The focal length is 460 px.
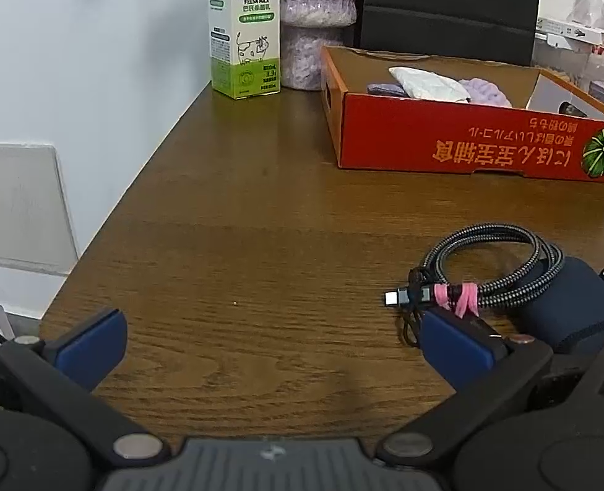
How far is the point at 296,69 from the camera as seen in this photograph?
0.601 m

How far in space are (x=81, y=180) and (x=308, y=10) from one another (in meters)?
0.575

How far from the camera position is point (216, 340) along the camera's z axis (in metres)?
0.241

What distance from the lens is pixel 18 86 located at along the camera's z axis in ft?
2.413

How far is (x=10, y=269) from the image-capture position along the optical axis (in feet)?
3.283

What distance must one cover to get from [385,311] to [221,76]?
440 millimetres

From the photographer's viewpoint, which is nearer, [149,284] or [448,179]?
[149,284]

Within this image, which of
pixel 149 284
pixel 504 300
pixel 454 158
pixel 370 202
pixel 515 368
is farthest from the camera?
pixel 454 158

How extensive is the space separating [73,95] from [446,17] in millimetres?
654

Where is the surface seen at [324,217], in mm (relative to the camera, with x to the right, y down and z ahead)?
(17, -21, 349)

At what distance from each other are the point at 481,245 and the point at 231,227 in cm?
18.4

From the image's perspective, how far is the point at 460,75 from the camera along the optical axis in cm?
57.6

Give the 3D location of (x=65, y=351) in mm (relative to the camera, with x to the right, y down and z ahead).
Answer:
(-57, 27, 101)

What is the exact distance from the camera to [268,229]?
33.2 centimetres

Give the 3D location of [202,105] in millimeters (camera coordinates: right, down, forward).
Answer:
(-124, -174, 549)

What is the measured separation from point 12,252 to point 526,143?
107.1cm

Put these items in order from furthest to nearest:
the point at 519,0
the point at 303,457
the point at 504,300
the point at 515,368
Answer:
the point at 519,0
the point at 504,300
the point at 515,368
the point at 303,457

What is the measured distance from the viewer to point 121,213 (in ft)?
1.106

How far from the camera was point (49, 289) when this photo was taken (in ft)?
3.368

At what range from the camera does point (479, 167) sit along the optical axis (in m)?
0.415

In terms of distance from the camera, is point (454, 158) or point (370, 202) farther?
point (454, 158)

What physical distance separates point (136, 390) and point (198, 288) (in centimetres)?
8.3

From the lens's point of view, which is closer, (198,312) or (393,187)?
(198,312)
